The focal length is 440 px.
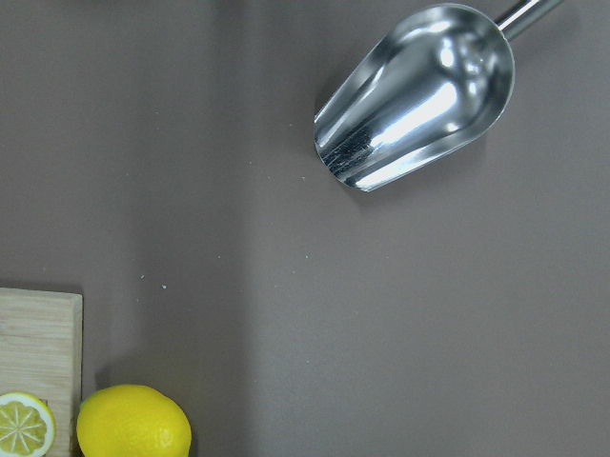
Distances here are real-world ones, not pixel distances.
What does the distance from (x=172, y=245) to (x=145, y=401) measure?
0.12 metres

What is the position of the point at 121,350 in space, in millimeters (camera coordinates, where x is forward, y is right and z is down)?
(364, -153, 103)

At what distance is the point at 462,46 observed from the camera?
312mm

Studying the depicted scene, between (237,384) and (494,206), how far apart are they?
25.4cm

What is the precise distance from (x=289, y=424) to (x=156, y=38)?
1.083ft

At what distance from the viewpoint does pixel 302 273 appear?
0.36m

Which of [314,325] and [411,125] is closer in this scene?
[411,125]

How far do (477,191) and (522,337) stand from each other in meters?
0.12

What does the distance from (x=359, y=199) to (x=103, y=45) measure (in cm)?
23.6

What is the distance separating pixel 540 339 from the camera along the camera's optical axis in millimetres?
360

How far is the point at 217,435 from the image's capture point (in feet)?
1.21

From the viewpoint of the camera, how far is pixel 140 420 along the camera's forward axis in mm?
319

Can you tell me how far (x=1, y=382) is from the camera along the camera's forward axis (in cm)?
35.0

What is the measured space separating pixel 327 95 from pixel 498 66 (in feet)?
0.41

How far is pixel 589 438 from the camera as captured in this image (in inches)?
14.39

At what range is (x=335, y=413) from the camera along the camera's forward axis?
36.6cm

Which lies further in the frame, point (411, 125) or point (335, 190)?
point (335, 190)

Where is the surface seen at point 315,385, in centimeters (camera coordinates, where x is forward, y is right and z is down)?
(36.5, 0.7, 13.1)

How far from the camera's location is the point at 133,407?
1.060 feet

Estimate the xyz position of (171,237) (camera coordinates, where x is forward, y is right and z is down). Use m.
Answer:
(0.357, -0.109, 0.008)
